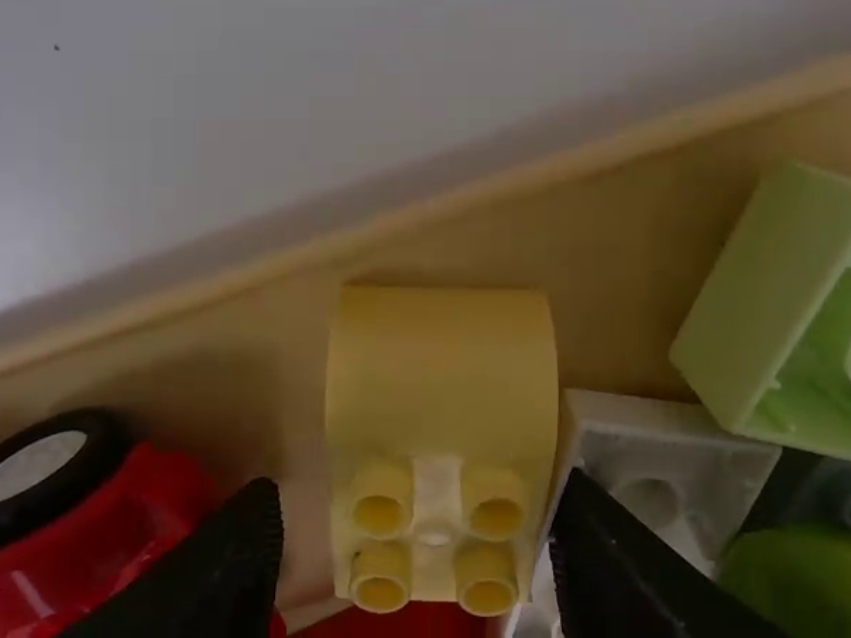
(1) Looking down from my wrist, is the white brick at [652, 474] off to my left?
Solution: No.
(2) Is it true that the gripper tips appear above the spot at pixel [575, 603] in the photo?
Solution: Yes.
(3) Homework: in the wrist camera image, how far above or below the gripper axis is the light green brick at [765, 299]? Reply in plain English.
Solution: In the wrist view, the vertical jog that puts the tool tip in line with the light green brick at [765, 299] is 4.1 centimetres up.
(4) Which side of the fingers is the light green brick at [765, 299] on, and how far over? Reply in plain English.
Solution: In the left-right direction, the light green brick at [765, 299] is displaced from the claw by 4.7 centimetres right.
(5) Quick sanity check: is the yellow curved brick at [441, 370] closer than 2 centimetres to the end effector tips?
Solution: No.
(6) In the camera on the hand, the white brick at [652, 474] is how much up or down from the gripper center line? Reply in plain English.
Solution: The gripper's vertical error to the white brick at [652, 474], expressed in its own frame, is 0.8 centimetres up.
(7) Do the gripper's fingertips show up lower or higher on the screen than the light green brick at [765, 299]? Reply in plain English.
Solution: In the photo, the gripper's fingertips appear lower than the light green brick at [765, 299].
